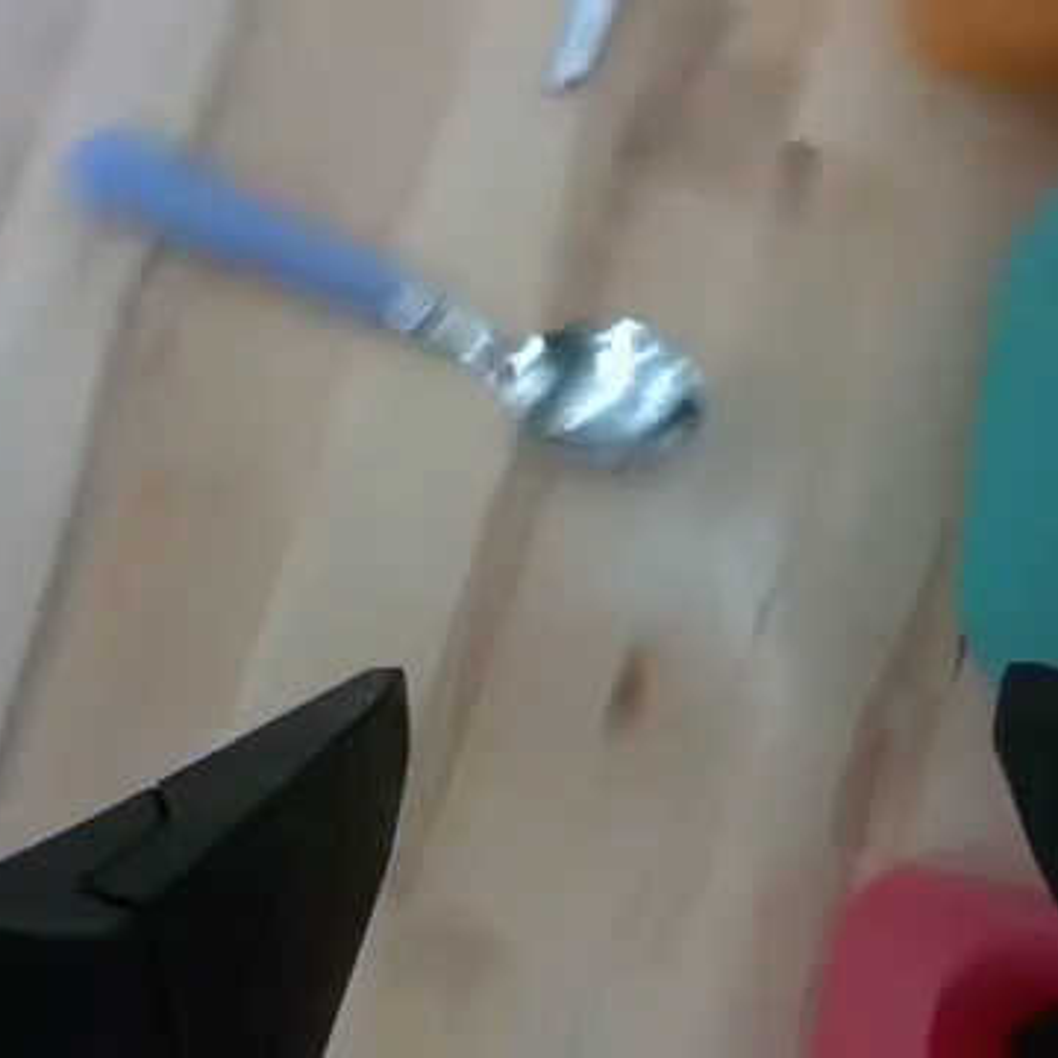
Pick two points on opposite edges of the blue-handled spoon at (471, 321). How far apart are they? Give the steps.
Real size ≈ 16.1 cm
Edges: (94, 133), (690, 431)
Apparent size = √((690 − 94)² + (431 − 133)²) = 666 px
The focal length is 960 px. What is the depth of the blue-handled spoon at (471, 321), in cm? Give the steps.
Distance = focal length × real size ÷ apparent size = 960 × 16.1 ÷ 666 = 23.2 cm
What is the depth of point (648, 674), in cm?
23.9
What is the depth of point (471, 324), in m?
0.24
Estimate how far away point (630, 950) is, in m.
0.24
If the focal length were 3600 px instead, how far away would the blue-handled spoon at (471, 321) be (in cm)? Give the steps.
Distance = focal length × real size ÷ apparent size = 3600 × 16.1 ÷ 666 = 87.0 cm
